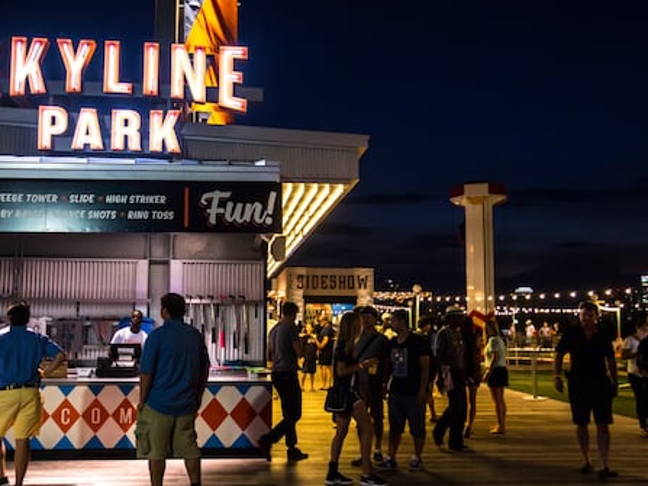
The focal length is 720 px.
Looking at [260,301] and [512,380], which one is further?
[512,380]

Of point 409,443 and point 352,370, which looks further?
point 409,443

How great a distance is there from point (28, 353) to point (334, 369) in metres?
2.70

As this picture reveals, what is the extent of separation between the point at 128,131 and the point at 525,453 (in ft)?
26.0

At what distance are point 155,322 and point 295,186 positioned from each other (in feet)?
10.4

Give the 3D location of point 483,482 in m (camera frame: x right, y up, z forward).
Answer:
(1.52, -2.29, 6.95)

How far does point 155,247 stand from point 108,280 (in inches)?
37.3

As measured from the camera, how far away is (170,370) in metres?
5.60

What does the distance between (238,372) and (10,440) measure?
2843 mm

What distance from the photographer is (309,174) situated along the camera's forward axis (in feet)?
38.2

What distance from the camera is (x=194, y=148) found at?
12.3 meters

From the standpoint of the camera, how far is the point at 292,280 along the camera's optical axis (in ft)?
138

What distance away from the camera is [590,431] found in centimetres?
1036

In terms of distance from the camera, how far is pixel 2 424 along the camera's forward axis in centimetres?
577

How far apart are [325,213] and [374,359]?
8074mm

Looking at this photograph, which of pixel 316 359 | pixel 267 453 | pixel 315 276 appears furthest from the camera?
pixel 315 276

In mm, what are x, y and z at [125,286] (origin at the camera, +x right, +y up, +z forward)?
(-3249, -712, 11602)

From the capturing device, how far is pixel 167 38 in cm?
1493

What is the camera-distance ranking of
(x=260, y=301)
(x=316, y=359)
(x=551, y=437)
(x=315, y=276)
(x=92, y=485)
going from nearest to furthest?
(x=92, y=485) < (x=551, y=437) < (x=260, y=301) < (x=316, y=359) < (x=315, y=276)

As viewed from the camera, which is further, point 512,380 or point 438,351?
point 512,380

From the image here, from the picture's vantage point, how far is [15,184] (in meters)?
8.32

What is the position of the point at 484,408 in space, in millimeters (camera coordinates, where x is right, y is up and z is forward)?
(2924, -3012, 13246)

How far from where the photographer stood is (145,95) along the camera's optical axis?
12.7 m
